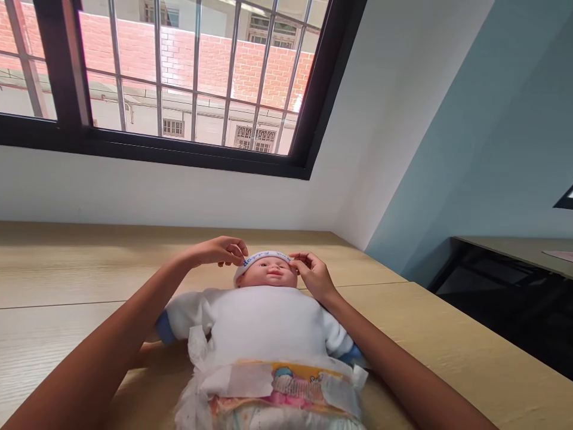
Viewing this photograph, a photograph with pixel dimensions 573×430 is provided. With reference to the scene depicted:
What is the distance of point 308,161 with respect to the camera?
0.73 meters

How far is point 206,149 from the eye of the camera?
0.61 meters

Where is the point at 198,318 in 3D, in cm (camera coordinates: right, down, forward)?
(-11.9, 18.5, 25.5)

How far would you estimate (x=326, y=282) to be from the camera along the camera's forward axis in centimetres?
34.7

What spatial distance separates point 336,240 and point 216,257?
22.58 inches

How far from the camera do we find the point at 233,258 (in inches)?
13.17

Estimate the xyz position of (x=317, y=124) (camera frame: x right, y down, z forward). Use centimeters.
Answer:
(10.5, -41.5, 68.0)

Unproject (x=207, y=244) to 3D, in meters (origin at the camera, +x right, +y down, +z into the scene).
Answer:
(-0.126, 0.062, 0.301)

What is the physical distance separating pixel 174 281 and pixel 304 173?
639 mm

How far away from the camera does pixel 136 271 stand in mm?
412

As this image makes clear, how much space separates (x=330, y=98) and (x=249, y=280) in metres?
0.75

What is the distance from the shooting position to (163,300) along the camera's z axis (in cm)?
24.5

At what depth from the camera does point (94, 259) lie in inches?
17.06

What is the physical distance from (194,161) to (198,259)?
50.2 cm

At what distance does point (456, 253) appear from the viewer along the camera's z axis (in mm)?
1273

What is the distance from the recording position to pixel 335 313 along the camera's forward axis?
0.32 meters
